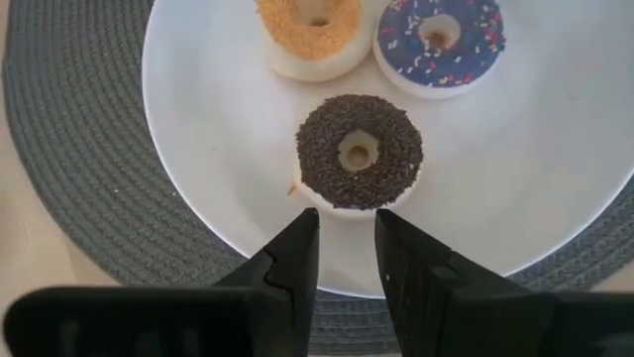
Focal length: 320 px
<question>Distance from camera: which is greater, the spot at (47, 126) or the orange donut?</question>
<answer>The spot at (47, 126)</answer>
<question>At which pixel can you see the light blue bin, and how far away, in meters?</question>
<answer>No light blue bin visible</answer>
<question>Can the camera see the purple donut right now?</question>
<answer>Yes</answer>
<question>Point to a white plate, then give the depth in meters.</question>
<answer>(198, 118), 0.14 metres</answer>
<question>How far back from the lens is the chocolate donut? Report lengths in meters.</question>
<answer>0.12 metres</answer>
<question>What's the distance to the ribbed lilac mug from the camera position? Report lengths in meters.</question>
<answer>Can't see any ribbed lilac mug</answer>
